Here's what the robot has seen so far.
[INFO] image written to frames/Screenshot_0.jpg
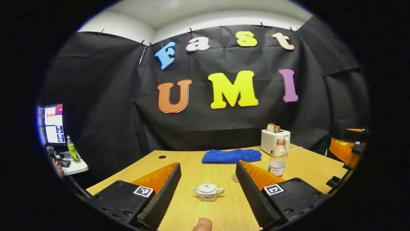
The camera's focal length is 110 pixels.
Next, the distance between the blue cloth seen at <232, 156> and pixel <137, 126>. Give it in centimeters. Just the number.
82.9
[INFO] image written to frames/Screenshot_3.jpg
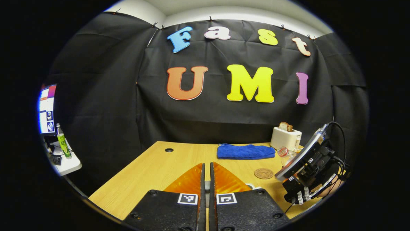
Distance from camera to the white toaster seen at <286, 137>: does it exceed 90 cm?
no
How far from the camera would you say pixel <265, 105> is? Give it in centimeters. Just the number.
68.6
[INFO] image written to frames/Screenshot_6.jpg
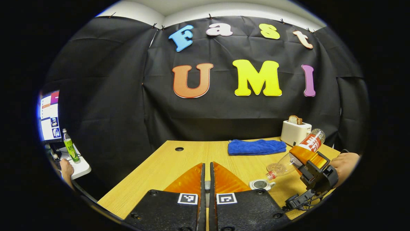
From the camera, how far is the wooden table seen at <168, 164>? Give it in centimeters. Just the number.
43.2
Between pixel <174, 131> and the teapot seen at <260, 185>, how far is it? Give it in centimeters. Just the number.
70.3
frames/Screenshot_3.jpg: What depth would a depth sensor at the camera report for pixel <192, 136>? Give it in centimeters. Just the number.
76.3
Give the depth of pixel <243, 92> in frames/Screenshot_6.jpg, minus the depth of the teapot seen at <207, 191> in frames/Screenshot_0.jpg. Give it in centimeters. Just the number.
45.1
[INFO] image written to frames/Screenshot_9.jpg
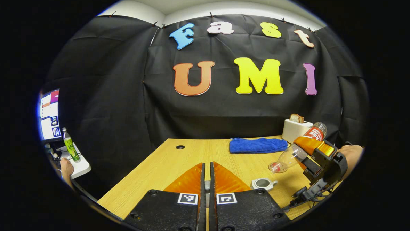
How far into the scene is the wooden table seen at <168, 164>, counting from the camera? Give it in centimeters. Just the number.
41.7
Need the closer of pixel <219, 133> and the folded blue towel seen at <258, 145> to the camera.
folded blue towel seen at <258, 145>
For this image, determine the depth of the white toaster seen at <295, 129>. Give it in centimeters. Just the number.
49.9
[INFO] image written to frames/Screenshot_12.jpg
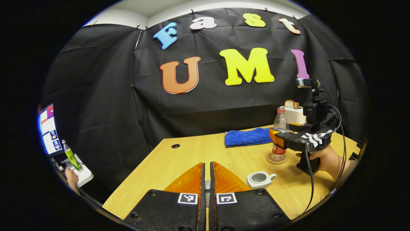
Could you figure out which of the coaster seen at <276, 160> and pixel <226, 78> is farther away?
pixel <226, 78>
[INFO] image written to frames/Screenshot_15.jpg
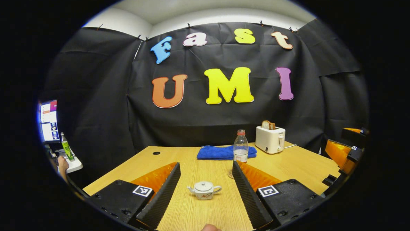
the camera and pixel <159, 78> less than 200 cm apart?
yes
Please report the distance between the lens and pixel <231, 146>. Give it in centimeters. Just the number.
69.6
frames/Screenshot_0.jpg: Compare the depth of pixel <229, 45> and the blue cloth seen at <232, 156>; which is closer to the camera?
blue cloth seen at <232, 156>
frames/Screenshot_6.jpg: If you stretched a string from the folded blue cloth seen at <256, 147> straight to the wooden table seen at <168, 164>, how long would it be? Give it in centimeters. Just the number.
46.6
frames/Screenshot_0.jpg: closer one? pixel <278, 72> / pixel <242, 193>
pixel <242, 193>
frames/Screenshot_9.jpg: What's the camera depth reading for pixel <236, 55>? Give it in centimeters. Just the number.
67.1
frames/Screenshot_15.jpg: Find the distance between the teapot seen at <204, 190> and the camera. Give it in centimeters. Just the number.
23.7
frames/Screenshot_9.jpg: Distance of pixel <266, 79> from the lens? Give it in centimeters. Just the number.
64.1
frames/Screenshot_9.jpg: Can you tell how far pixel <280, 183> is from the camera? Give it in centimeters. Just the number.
24.8
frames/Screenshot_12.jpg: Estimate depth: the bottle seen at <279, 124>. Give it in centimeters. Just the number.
30.7
